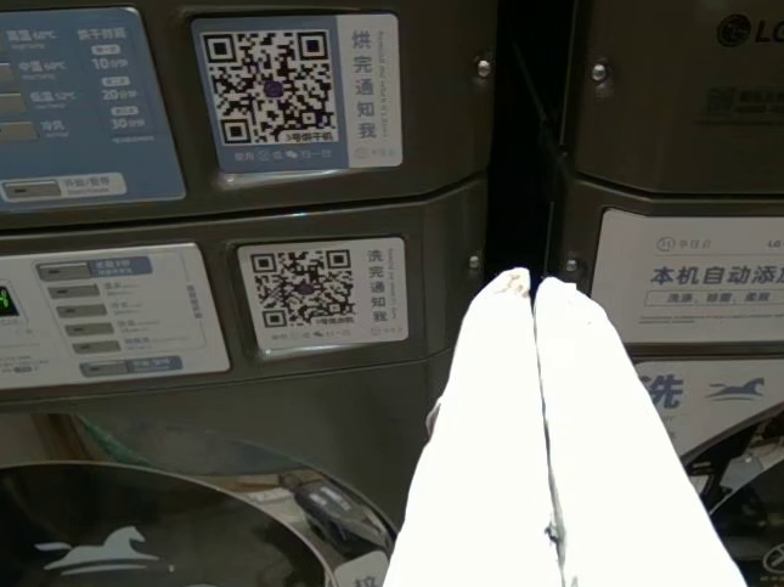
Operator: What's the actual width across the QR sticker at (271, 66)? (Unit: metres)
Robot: 0.063 m
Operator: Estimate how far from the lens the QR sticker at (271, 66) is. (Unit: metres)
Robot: 0.404 m
